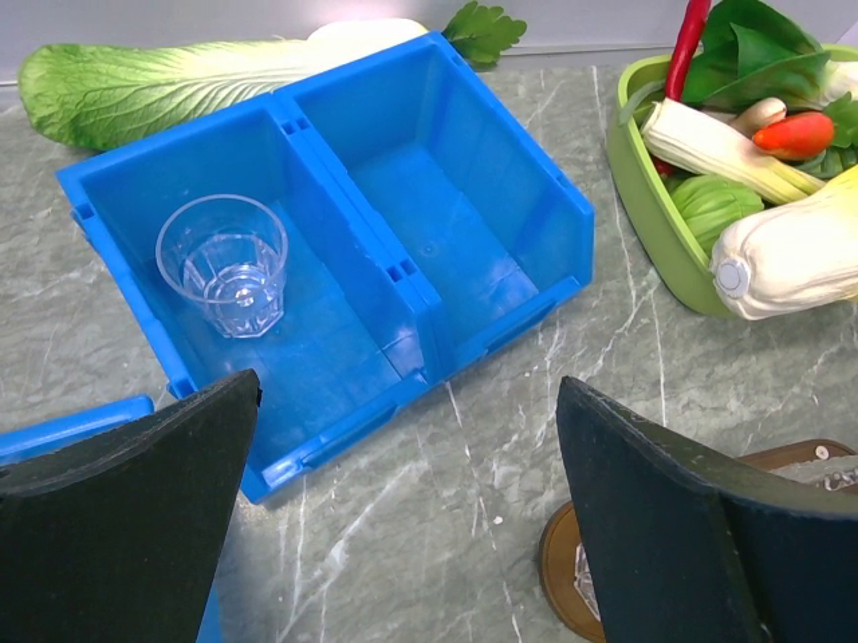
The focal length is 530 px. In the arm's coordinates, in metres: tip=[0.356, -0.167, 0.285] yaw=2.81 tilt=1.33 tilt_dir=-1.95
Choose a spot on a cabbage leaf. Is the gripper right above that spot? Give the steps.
Cabbage leaf: at (162, 87)
Where the gripper would land: (357, 501)
Offset right in the image: about -0.181 m
Offset up in the image: about 0.301 m
Image right, in the arm's axes = (cos(yaw), sin(yaw)) = (cos(2.81), sin(2.81)) = (-0.946, 0.326)
Image up, in the arm's axes = (-sin(yaw), cos(yaw)) = (-0.326, -0.946)
Move = offset right * image right + offset up * image up = -0.181 * (-0.946, 0.326) + 0.301 * (-0.326, -0.946) = (0.073, -0.344) m
Target = tip + move = (0.356, -0.167) + (0.073, -0.344) = (0.429, -0.511) m
Distance to move = sqrt(0.073^2 + (-0.344)^2) = 0.352 m
Lined up (within 0.02 m)? 0.352 >= 0.02, so no
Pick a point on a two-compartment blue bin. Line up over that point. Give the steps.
Two-compartment blue bin: at (441, 201)
Where the gripper would land: (357, 501)
Offset right in the image: about 0.061 m
Offset up in the image: about 0.273 m
Image right, in the arm's axes = (cos(yaw), sin(yaw)) = (cos(2.81), sin(2.81)) = (-0.946, 0.326)
Image up, in the arm's axes = (-sin(yaw), cos(yaw)) = (-0.326, -0.946)
Move = offset right * image right + offset up * image up = 0.061 * (-0.946, 0.326) + 0.273 * (-0.326, -0.946) = (-0.147, -0.238) m
Target = tip + move = (0.356, -0.167) + (-0.147, -0.238) = (0.209, -0.405) m
Distance to move = sqrt((-0.147)^2 + (-0.238)^2) = 0.280 m
Already lined up (within 0.02 m)? 0.280 >= 0.02, so no
